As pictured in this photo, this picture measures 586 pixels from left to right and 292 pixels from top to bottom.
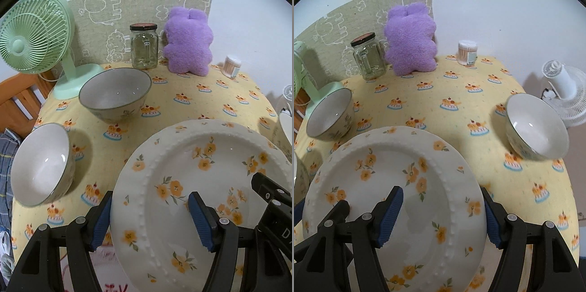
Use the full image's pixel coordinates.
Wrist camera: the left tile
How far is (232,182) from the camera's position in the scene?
125 millimetres

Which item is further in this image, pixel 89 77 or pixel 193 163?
pixel 89 77

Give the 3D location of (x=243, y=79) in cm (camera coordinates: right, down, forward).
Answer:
(34.1, -24.8, 36.1)

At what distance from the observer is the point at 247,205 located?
108mm

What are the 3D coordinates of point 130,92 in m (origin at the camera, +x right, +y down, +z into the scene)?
(-0.030, -0.104, 0.255)

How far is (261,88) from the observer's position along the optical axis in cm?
45.1

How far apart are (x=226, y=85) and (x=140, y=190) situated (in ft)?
1.266

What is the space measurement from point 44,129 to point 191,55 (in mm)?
365

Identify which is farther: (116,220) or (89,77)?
(89,77)

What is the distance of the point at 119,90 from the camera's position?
258 millimetres

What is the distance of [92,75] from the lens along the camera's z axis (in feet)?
1.090

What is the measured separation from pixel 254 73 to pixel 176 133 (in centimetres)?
58.8

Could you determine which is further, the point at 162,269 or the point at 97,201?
the point at 97,201

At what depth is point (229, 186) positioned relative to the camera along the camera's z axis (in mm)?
124

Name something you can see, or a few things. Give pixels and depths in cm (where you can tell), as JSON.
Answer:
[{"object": "wooden chair", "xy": [5, 101]}, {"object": "cotton swab tub", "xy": [232, 65], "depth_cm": 31.7}, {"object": "yellow tablecloth", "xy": [196, 105], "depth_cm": 27.7}, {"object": "grey-green bowl", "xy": [115, 99], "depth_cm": 25.7}, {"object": "green fan", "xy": [34, 38]}, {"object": "glass jar", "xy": [144, 45]}]

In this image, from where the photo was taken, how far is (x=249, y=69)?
38.6cm

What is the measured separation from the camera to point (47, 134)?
178mm

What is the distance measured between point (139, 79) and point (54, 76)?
1.370ft
